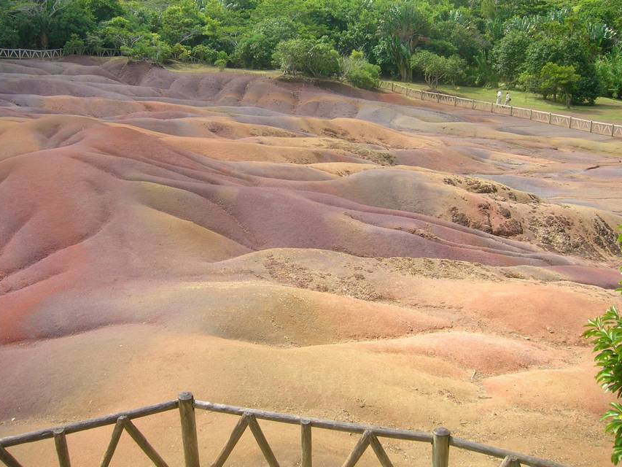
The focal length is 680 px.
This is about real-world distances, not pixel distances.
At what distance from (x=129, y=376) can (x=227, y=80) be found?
4551 centimetres

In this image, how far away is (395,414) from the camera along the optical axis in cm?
956

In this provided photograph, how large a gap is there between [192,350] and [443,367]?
4.30 m

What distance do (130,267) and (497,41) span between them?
56.5 metres

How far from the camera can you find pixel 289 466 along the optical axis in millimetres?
7364

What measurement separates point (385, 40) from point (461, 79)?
792 centimetres

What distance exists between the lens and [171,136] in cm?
2996

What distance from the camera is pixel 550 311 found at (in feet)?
49.3

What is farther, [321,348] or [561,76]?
[561,76]

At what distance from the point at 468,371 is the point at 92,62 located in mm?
52647

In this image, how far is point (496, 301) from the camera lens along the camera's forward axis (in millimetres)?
15425

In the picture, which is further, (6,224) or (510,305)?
(6,224)

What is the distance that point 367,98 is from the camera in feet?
177

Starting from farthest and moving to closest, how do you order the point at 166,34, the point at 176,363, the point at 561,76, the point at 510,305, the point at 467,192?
1. the point at 166,34
2. the point at 561,76
3. the point at 467,192
4. the point at 510,305
5. the point at 176,363

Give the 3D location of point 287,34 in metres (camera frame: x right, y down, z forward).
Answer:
(-2.04, -17.37, 59.00)

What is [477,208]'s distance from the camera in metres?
24.4

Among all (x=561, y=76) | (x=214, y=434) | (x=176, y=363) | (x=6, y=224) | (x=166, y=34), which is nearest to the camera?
(x=214, y=434)

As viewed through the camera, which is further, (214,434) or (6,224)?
(6,224)

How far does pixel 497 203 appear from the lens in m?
25.2

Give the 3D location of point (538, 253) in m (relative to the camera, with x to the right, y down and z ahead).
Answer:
(7.24, 0.64, 21.67)

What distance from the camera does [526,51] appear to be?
5748cm

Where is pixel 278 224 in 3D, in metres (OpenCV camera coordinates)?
(-0.97, -0.28, 20.41)

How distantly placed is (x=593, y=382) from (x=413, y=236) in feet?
32.1
